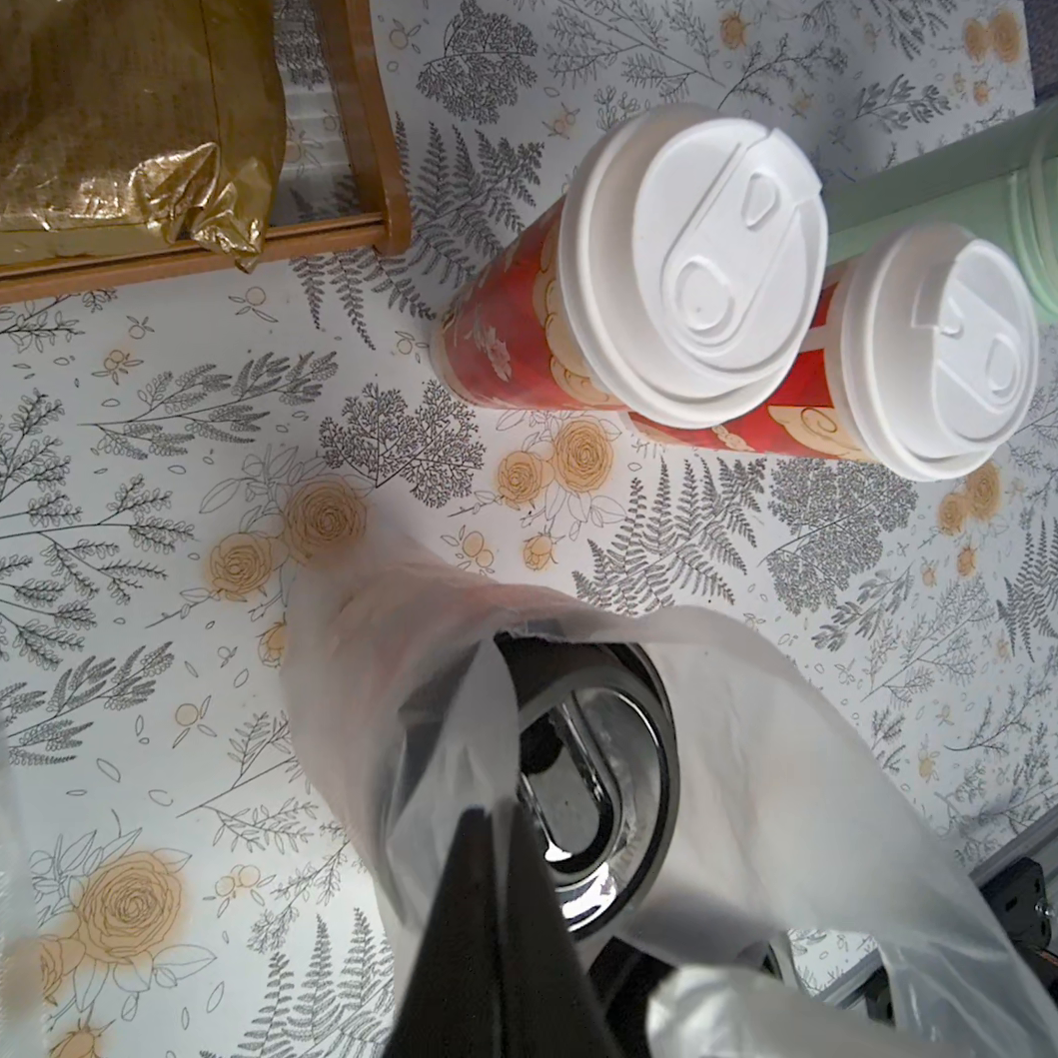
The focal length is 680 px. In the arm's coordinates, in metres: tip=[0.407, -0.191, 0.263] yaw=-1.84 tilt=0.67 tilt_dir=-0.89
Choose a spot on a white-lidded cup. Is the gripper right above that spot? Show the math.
White-lidded cup: at (644, 306)
Going straight down, the gripper lands at: (267, 602)
Error right in the image ≈ 0.072 m
Error up in the image ≈ 0.092 m
Image right, in the arm's axes = (cos(yaw), sin(yaw)) = (cos(-1.84), sin(-1.84)) = (-0.266, -0.964)
Image up, in the arm's axes = (-sin(yaw), cos(yaw)) = (0.964, -0.266)
Move = error right · image right + error up · image up = 0.072 · (-0.266, -0.964) + 0.092 · (0.964, -0.266) = (0.070, -0.094) m
Target = tip + move = (0.407, -0.191) + (0.070, -0.094) = (0.477, -0.285) m
Distance to move = √(0.070² + (-0.094)²) = 0.117 m
Lined up (within 0.02 m)? 0.117 ≥ 0.02, so no
